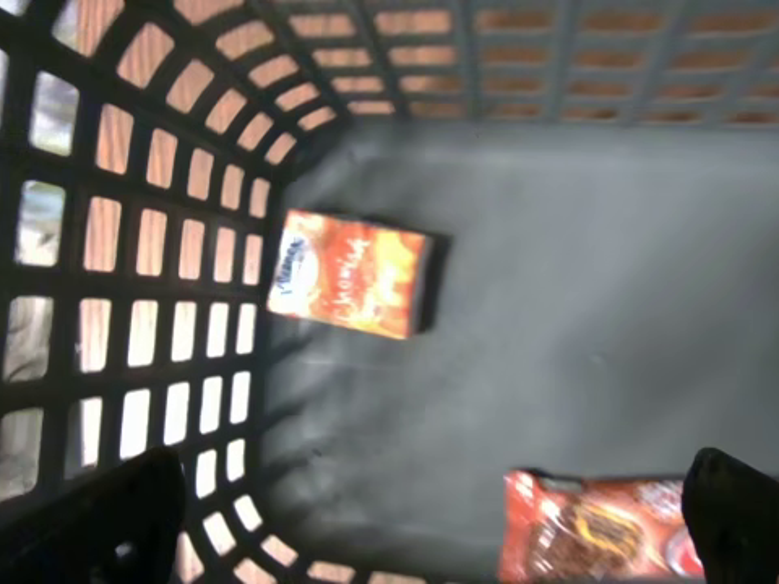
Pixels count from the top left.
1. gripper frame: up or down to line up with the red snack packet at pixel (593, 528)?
down
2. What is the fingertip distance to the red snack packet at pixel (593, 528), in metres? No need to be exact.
0.19 m
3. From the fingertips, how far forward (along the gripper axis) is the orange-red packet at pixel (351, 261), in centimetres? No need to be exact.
17 cm
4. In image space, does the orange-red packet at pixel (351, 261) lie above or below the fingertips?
above
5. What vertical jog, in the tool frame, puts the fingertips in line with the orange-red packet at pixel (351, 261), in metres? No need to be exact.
down 0.03 m
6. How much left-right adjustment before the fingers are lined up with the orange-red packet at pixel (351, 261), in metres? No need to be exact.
left 0.04 m
